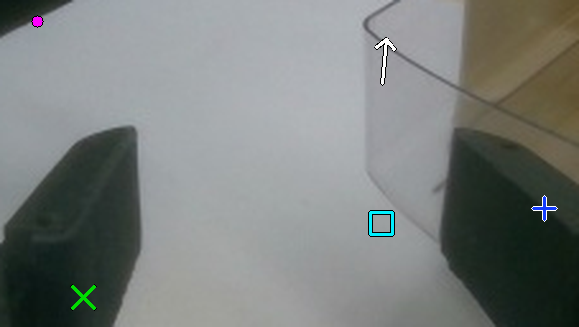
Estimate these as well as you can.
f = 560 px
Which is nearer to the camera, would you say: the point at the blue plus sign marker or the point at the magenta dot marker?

Comparing the point at the blue plus sign marker with the point at the magenta dot marker, the nearer to the camera is the point at the blue plus sign marker.

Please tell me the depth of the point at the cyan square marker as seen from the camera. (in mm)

Seen from the camera, the point at the cyan square marker lies at a depth of 313 millimeters.

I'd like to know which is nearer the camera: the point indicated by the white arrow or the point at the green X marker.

For the point indicated by the white arrow versus the point at the green X marker, closer to the camera is the point at the green X marker.

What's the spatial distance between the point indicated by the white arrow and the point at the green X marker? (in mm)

As the crow flies, the point indicated by the white arrow to the point at the green X marker is 125 millimeters.

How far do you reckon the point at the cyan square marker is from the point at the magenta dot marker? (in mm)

The point at the magenta dot marker lies at a distance from the point at the cyan square marker of about 411 millimeters.

